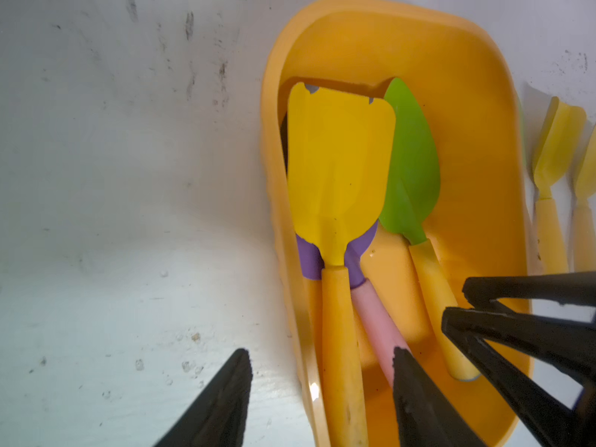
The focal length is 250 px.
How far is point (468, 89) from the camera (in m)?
0.170
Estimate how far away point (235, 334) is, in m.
0.152
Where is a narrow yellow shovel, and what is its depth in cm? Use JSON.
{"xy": [592, 170], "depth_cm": 32.9}
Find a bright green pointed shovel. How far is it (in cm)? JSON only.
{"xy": [412, 182], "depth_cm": 19.8}
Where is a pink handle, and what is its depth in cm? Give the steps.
Pixel: (385, 337)
Edge pixels: (368, 337), (395, 325)
Size in pixels = √((395 - 368)² + (337 - 325)²) = 30 px
Real size ≈ 2.0 cm
Depth = focal length · real size / size in pixels = 250 · 2.0 / 30 = 16.7 cm
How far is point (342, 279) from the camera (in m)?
0.158
